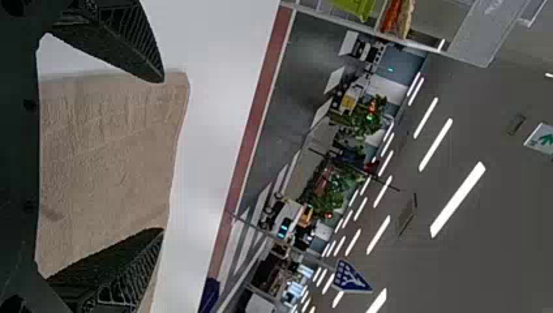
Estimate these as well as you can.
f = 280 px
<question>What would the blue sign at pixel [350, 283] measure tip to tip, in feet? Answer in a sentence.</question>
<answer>It's 1.5 feet long.</answer>
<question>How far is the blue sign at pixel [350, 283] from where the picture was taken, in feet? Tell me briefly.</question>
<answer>About 11.1 feet.</answer>
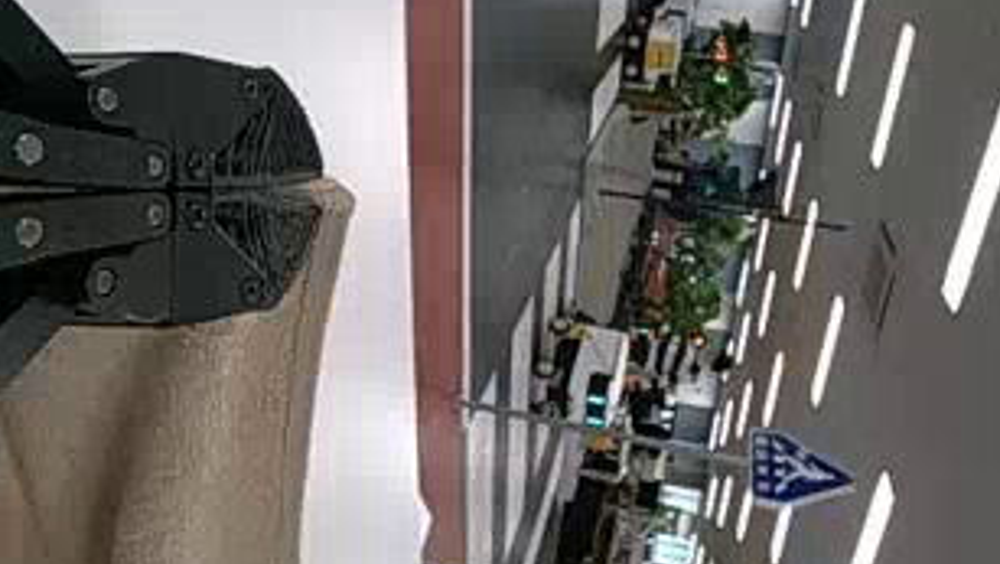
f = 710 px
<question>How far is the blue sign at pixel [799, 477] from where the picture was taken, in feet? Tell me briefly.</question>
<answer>About 11.0 feet.</answer>
